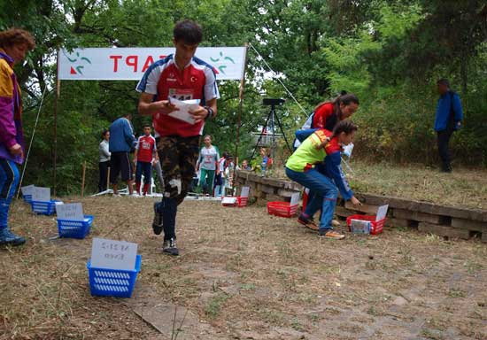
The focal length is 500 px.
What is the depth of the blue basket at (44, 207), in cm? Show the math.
Endpoints: (30, 204), (61, 202)
True size ~ 40.4 cm
Size in the image = sqrt((61 - 30)**2 + (204 - 202)**2) = 31 px
Depth = focal length * true size / size in the image = 500 * 40.4 / 31 = 651.6 cm
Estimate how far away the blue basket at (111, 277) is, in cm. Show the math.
Endpoints: (86, 267), (140, 267)
True size ~ 31.0 cm
Size in the image = 140 - 86 = 54 px
Depth = focal length * true size / size in the image = 500 * 31.0 / 54 = 287.0 cm
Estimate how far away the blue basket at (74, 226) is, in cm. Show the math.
Endpoints: (57, 229), (92, 225)
True size ~ 32.4 cm
Size in the image = sqrt((92 - 57)**2 + (229 - 225)**2) = 35 px
Depth = focal length * true size / size in the image = 500 * 32.4 / 35 = 462.9 cm
